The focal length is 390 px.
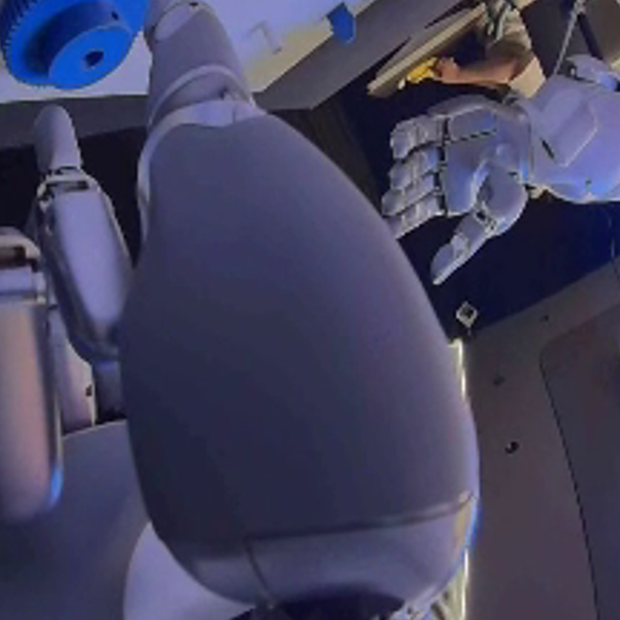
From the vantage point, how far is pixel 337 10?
287 millimetres

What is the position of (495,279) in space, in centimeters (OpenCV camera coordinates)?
(122.6, -10.3, 253.6)

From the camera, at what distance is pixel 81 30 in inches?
3.61

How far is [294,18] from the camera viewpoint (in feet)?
0.845

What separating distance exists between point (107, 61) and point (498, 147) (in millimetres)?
336

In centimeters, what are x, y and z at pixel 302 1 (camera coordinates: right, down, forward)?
(0.6, -16.9, 23.9)

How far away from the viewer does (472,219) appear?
351 millimetres

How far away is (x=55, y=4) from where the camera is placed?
82 mm

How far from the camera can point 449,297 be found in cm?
258.0

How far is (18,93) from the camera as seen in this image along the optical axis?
0.402 ft

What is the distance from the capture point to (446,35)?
1.436 m

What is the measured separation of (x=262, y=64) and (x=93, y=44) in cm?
23.6

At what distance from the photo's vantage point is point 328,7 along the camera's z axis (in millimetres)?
277

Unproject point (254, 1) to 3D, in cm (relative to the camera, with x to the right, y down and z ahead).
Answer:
(-2.4, -14.2, 19.4)

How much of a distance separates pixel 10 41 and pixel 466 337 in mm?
2769
